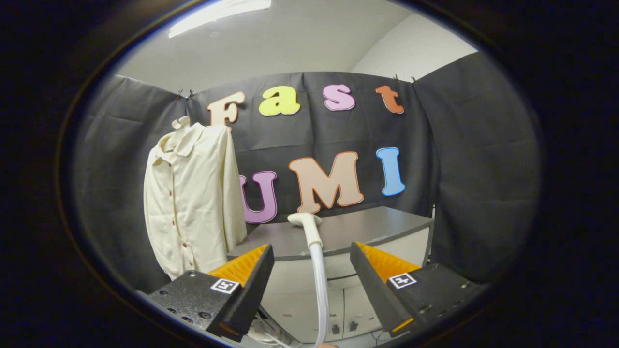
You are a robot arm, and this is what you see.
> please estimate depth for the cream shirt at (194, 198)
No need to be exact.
The depth is 32cm.
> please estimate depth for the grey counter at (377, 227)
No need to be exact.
The depth is 39cm.
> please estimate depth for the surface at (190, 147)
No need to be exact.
The depth is 35cm.
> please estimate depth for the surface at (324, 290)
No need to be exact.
The depth is 21cm.
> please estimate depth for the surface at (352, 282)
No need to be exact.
The depth is 29cm.
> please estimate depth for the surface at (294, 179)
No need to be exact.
The depth is 76cm.
